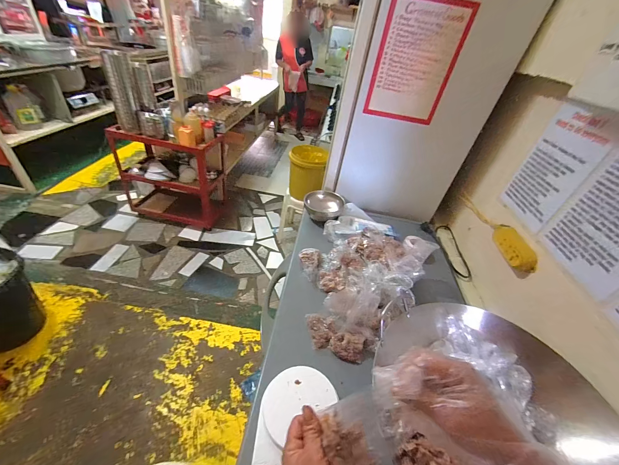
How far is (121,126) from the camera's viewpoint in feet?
5.922

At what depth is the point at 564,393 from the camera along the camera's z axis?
48.5cm

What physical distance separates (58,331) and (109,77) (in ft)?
4.938

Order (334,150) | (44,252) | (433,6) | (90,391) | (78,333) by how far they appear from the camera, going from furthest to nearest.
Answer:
(44,252) > (78,333) > (90,391) > (334,150) > (433,6)

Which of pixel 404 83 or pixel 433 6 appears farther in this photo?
pixel 404 83

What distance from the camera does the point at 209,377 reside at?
1.289m

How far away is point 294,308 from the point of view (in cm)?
67.3

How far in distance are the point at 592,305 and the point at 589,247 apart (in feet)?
0.401

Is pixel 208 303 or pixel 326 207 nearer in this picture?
pixel 326 207

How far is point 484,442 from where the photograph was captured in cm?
22.4

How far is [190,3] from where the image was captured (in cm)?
175.1

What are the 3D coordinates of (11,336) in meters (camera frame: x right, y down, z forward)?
(-1.383, 0.481, 1.208)

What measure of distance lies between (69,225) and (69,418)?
151.8cm

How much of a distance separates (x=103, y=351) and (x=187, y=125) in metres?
1.415

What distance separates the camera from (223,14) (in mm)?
2192

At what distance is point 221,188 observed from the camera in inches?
90.83

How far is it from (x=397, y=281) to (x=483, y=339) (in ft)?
0.694

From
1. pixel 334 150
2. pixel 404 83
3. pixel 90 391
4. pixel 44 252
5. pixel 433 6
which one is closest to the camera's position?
pixel 433 6

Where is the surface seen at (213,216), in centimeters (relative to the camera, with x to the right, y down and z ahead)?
(-83.5, -13.6, 225.8)

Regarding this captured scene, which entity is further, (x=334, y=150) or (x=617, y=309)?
(x=334, y=150)

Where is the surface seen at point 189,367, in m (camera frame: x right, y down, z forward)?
(-0.605, 0.679, 1.313)

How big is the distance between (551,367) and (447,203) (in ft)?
2.426

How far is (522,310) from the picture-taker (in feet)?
2.209
